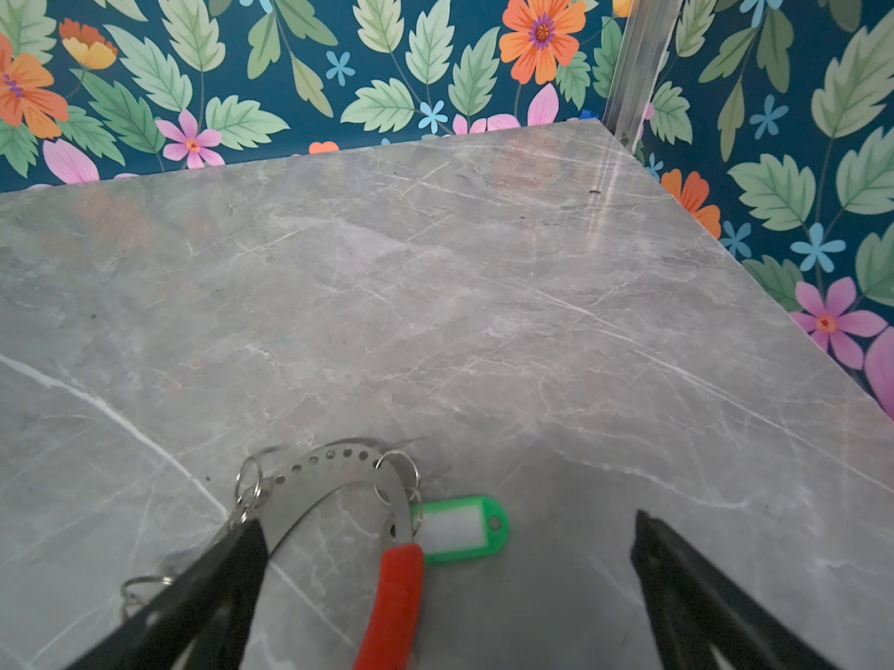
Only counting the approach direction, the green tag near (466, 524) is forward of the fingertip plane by 46 millimetres.
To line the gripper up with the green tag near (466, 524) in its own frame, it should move 9 millimetres right and 58 millimetres down.
